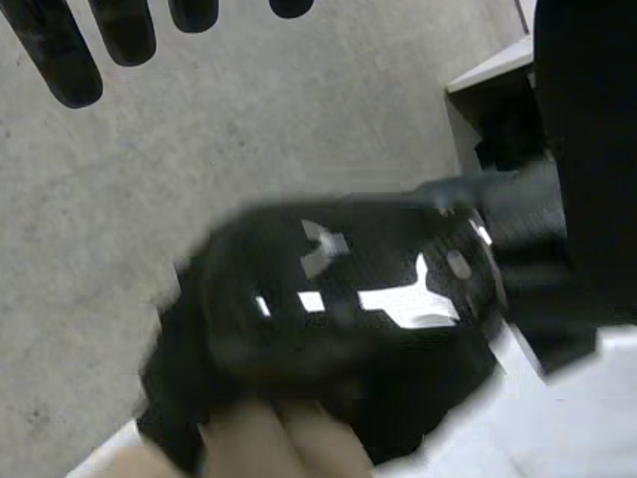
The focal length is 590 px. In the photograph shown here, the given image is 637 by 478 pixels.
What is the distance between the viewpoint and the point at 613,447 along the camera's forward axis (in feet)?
1.166

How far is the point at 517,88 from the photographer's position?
185.5cm

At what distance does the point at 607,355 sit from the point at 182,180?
61.2 centimetres

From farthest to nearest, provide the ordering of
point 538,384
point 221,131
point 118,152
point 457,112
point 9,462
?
point 457,112 > point 221,131 > point 118,152 > point 9,462 > point 538,384

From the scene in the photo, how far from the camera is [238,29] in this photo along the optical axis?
102.2 cm

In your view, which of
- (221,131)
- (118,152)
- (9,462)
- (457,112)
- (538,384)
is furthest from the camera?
(457,112)

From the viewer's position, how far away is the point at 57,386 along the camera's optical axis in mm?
653

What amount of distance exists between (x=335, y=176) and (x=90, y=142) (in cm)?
54.3

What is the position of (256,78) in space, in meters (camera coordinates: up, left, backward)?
(0.286, 0.110, -1.034)

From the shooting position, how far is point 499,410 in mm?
434

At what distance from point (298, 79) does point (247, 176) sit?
27.8 cm

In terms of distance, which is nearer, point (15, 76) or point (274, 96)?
point (15, 76)

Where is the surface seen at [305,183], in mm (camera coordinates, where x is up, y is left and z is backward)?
(103, 24, -1095)

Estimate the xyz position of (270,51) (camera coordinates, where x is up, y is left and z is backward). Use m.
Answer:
(0.348, 0.090, -1.081)

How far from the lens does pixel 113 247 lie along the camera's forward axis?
2.440ft

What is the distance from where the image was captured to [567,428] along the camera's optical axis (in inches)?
15.26

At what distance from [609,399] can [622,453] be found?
0.053 m

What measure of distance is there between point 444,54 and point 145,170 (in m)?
1.229

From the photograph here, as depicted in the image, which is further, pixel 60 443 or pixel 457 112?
pixel 457 112

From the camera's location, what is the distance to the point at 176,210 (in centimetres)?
83.8

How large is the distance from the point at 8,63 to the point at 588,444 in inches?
27.72

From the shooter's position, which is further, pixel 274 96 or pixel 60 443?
pixel 274 96

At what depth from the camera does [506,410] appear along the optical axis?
0.431 m
